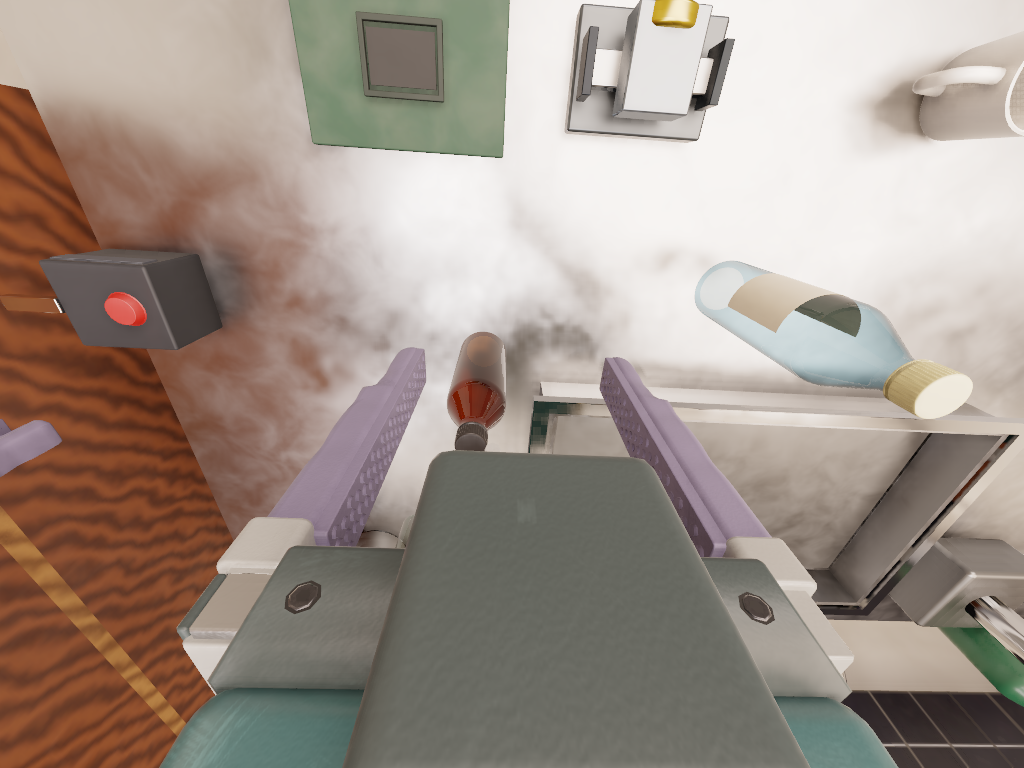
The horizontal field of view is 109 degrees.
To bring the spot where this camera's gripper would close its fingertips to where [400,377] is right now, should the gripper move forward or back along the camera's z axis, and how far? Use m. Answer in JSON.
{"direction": "back", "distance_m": 0.032}

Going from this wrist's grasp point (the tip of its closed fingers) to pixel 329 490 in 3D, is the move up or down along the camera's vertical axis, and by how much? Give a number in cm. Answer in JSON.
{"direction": "down", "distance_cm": 3.1}

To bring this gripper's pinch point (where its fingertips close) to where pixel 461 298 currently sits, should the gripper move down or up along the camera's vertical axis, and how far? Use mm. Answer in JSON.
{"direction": "up", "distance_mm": 99}

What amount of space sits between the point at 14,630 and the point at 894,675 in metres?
2.019

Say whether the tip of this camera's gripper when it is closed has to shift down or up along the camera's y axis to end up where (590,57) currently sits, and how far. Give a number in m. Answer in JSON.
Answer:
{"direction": "up", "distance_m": 0.262}

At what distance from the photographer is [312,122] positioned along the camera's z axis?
13.92 inches

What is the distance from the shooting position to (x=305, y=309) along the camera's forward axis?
45.4 centimetres

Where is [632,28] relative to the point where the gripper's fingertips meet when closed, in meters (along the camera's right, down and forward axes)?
(0.093, -0.270, 0.116)

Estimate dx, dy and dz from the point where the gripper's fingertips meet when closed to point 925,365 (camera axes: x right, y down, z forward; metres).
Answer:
(0.255, -0.005, 0.057)

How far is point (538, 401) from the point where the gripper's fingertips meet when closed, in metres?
0.271

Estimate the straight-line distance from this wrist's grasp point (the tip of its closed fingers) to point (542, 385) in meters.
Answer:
0.330

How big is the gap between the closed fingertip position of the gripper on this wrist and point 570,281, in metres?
0.306

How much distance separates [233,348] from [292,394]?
90 millimetres

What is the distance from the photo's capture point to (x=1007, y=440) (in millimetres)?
481

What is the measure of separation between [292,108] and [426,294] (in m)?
0.214

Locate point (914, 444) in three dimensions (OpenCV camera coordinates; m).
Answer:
(0.614, 0.092, 0.557)

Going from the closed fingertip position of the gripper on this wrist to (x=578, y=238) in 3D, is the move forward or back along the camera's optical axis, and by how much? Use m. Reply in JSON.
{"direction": "forward", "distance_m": 0.250}

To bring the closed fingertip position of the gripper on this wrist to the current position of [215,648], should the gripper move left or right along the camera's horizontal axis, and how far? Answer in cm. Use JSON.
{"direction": "left", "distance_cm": 4.7}

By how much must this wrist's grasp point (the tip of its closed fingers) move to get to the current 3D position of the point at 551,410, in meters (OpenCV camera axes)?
(0.047, 0.039, 0.274)

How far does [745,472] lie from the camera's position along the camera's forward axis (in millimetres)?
580
